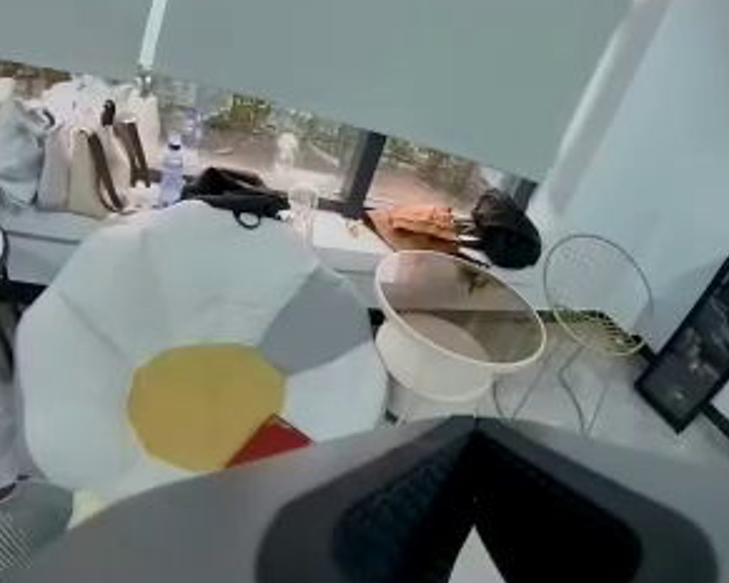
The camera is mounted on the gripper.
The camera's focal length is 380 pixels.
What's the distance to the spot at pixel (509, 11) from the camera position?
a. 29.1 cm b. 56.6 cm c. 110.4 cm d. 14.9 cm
c
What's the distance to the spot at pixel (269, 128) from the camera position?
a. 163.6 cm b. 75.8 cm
a
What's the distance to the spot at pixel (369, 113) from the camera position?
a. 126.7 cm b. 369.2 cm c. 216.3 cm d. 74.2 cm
a
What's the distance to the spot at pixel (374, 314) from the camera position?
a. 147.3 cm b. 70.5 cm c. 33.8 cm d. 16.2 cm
a
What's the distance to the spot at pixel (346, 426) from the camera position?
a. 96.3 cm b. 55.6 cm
a
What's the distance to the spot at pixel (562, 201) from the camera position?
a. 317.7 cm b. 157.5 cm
b
